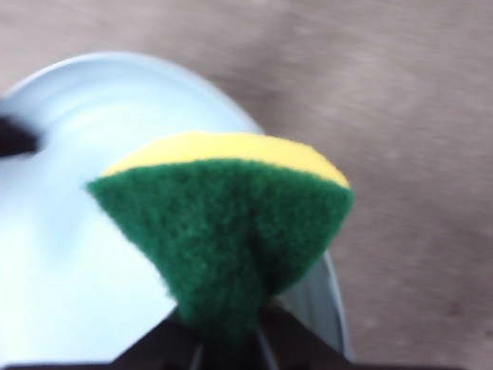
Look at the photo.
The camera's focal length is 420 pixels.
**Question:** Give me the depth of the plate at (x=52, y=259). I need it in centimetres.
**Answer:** 21.9 cm.

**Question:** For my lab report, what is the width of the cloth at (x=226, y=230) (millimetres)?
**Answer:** 48 mm.

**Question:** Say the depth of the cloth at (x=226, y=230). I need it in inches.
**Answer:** 3.5 in.

